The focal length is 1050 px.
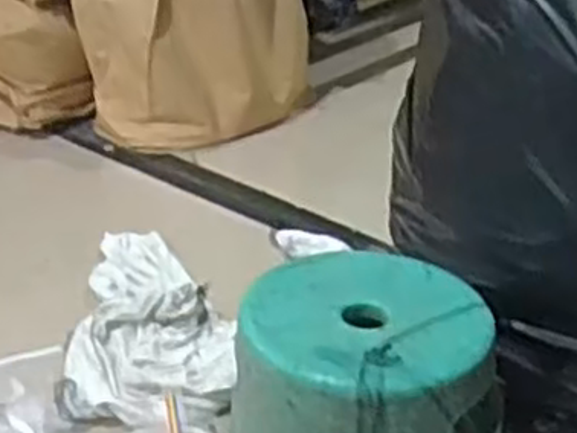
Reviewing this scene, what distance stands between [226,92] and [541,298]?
2.608 ft

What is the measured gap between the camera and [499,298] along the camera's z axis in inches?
41.81

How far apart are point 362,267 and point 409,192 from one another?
16.0 cm

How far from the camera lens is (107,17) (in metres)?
1.625

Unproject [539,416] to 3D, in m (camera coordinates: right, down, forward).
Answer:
(0.244, 0.195, 1.040)

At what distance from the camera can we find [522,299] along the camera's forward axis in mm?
1044

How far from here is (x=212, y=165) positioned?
1.699 metres

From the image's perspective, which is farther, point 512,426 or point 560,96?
point 512,426

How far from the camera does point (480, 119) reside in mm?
1012

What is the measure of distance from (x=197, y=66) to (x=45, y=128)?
0.955 ft

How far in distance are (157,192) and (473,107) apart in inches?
22.26

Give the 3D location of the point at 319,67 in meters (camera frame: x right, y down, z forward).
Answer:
(0.065, -0.311, 2.184)

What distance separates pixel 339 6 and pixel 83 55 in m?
0.464

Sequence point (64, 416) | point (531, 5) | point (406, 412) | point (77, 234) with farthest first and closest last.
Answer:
point (77, 234) > point (64, 416) > point (531, 5) > point (406, 412)

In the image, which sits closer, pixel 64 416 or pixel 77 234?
pixel 64 416

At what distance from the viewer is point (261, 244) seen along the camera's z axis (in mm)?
1387

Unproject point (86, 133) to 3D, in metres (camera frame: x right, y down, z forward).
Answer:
(-0.345, -0.142, 1.767)

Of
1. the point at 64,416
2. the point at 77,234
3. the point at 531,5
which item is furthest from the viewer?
the point at 77,234

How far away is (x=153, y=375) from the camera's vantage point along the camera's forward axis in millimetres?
1090

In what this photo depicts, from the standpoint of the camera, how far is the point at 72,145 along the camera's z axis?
68.43 inches

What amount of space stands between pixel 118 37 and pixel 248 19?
209mm

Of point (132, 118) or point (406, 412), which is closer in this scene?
point (406, 412)

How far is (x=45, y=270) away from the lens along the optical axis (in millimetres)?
1593
